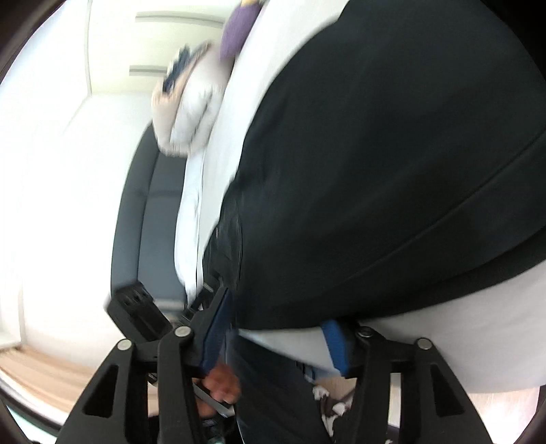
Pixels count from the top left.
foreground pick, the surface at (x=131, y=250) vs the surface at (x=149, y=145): The surface at (x=131, y=250)
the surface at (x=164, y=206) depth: 166 centimeters
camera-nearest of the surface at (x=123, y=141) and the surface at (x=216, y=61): The surface at (x=216, y=61)
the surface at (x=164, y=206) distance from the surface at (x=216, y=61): 126 centimeters
